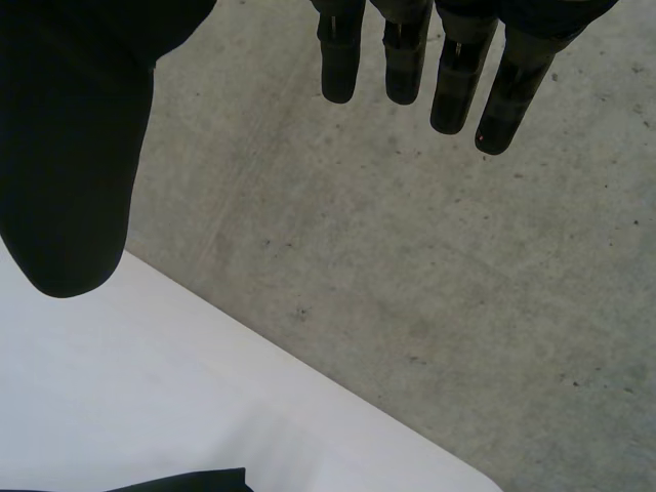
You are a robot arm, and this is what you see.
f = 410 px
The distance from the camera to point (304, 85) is 666 millimetres.
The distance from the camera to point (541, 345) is 632 millimetres.
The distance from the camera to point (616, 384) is 616 millimetres.
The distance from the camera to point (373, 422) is 646 millimetres.
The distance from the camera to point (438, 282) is 655 millimetres.
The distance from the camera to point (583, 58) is 583 millimetres.
